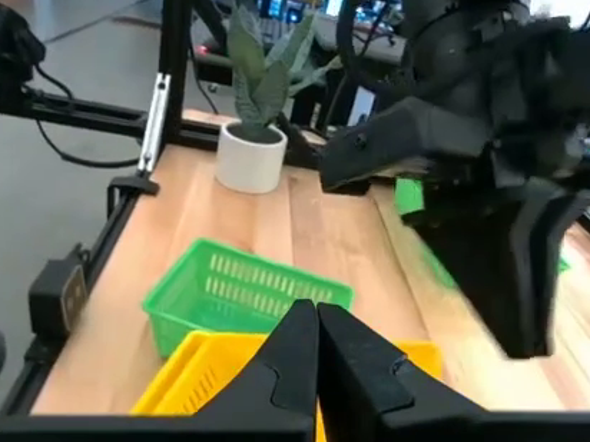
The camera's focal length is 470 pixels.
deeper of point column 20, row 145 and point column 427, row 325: point column 20, row 145
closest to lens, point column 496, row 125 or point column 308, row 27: point column 496, row 125
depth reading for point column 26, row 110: 714 mm
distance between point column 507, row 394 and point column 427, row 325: 98 mm
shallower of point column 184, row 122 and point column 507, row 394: point column 507, row 394
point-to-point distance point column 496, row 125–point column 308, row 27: 457 mm
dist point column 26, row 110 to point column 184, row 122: 244 mm
